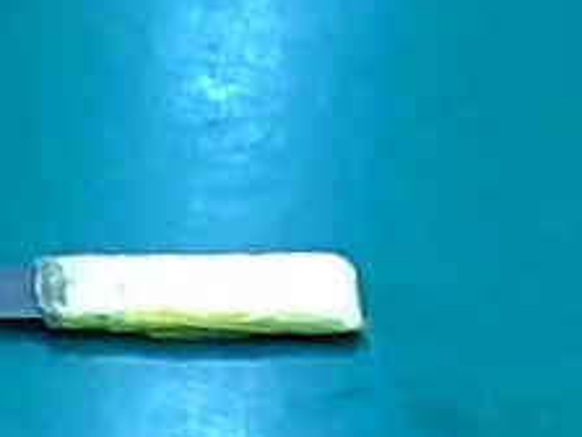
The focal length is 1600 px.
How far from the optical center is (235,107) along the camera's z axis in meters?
0.47

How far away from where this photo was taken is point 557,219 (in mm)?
455

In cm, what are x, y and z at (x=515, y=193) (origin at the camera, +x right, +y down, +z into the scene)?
(6.4, -0.7, 46.2)

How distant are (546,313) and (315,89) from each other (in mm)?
103

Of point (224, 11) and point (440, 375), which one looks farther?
point (224, 11)

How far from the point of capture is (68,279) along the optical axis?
0.41 meters

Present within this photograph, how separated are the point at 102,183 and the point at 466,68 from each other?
122 millimetres

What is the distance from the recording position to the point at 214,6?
1.692 feet

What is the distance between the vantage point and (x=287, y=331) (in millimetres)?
405

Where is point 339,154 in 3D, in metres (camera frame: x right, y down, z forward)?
(0.014, -0.018, 0.460)

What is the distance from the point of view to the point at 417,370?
40.5 centimetres

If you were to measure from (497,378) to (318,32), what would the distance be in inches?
5.63

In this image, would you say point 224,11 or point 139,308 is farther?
point 224,11

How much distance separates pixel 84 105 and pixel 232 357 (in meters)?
0.11

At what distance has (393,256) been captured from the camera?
0.43 metres

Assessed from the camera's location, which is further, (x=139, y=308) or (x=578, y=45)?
(x=578, y=45)

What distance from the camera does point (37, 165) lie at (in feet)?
1.48

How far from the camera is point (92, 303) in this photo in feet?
1.32

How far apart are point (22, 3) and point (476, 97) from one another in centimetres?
14.6

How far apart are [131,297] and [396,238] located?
80mm

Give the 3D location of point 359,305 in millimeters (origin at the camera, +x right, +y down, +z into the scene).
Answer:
(17, 22, 409)
